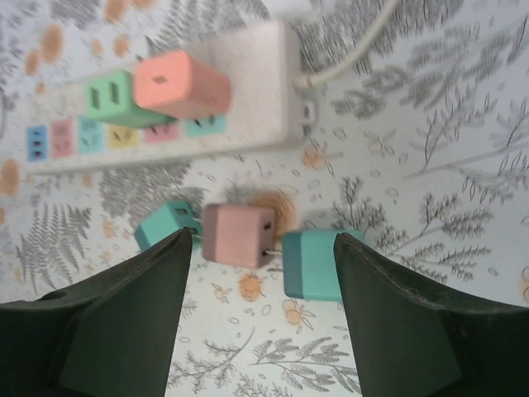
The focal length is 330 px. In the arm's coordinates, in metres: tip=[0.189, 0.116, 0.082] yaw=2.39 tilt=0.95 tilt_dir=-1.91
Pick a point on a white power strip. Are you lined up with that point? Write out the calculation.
White power strip: pixel (256, 99)
Going straight down, the gripper lands at: (320, 224)
Offset right in the picture ≈ -0.032 m
Offset up in the picture ≈ 0.078 m
Picture right, in the arm's axes = (cos(yaw), sin(yaw)) = (cos(2.39), sin(2.39)) = (-0.731, 0.683)
Picture up, in the arm's axes = (-sin(yaw), cos(yaw)) = (-0.683, -0.731)
Move = offset right × picture right + offset up × picture up = -0.032 × (-0.731, 0.683) + 0.078 × (-0.683, -0.731) = (-0.030, -0.079) m
Goal = tip + move = (0.189, 0.116) + (-0.030, -0.079) = (0.159, 0.037) m
Length of the move = √((-0.030)² + (-0.079)²) = 0.085 m
Lined up (within 0.02 m)? 0.085 ≥ 0.02, so no
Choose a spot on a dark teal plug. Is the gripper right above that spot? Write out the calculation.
Dark teal plug: pixel (314, 265)
Going straight down, the gripper lands at: (320, 224)
Offset right in the picture ≈ 0.006 m
Offset up in the picture ≈ -0.021 m
Picture right, in the arm's axes = (cos(yaw), sin(yaw)) = (cos(2.39), sin(2.39)) = (-0.731, 0.683)
Picture up, in the arm's axes = (-sin(yaw), cos(yaw)) = (-0.683, -0.731)
Move = offset right × picture right + offset up × picture up = 0.006 × (-0.731, 0.683) + (-0.021) × (-0.683, -0.731) = (0.010, 0.019) m
Goal = tip + move = (0.189, 0.116) + (0.010, 0.019) = (0.199, 0.135) m
Length of the move = √(0.010² + 0.019²) = 0.021 m
Lined up (within 0.02 m)? 0.021 ≥ 0.02, so no
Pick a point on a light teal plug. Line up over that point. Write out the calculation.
Light teal plug: pixel (164, 225)
Going straight down, the gripper lands at: (320, 224)
Offset right in the picture ≈ -0.113 m
Offset up in the picture ≈ -0.005 m
Picture right, in the arm's axes = (cos(yaw), sin(yaw)) = (cos(2.39), sin(2.39)) = (-0.731, 0.683)
Picture up, in the arm's axes = (-sin(yaw), cos(yaw)) = (-0.683, -0.731)
Move = offset right × picture right + offset up × picture up = -0.113 × (-0.731, 0.683) + (-0.005) × (-0.683, -0.731) = (0.086, -0.074) m
Goal = tip + move = (0.189, 0.116) + (0.086, -0.074) = (0.275, 0.042) m
Length of the move = √(0.086² + (-0.074)²) = 0.113 m
Lined up already (within 0.02 m)? 0.113 ≥ 0.02, so no
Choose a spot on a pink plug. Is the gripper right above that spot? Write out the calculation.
Pink plug: pixel (240, 235)
Going straight down, the gripper lands at: (320, 224)
Offset right in the picture ≈ -0.046 m
Offset up in the picture ≈ -0.008 m
Picture right, in the arm's axes = (cos(yaw), sin(yaw)) = (cos(2.39), sin(2.39)) = (-0.731, 0.683)
Picture up, in the arm's axes = (-sin(yaw), cos(yaw)) = (-0.683, -0.731)
Move = offset right × picture right + offset up × picture up = -0.046 × (-0.731, 0.683) + (-0.008) × (-0.683, -0.731) = (0.039, -0.026) m
Goal = tip + move = (0.189, 0.116) + (0.039, -0.026) = (0.228, 0.090) m
Length of the move = √(0.039² + (-0.026)²) = 0.047 m
Lined up (within 0.02 m)? 0.047 ≥ 0.02, so no
